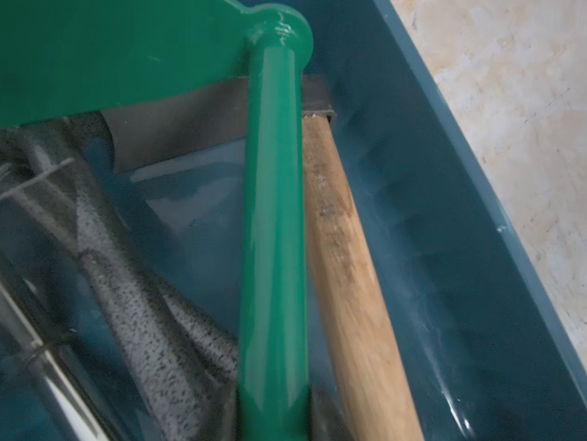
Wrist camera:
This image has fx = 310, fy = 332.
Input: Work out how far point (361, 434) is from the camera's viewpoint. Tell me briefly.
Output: Depth: 4.1in.
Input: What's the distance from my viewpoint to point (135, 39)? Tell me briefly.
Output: 4.2in from the camera.
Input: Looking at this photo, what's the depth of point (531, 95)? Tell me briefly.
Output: It's about 9.5in away.
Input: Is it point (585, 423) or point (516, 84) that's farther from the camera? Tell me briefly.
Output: Point (516, 84) is the farther one.
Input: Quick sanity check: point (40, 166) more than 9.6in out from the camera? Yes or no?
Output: No.
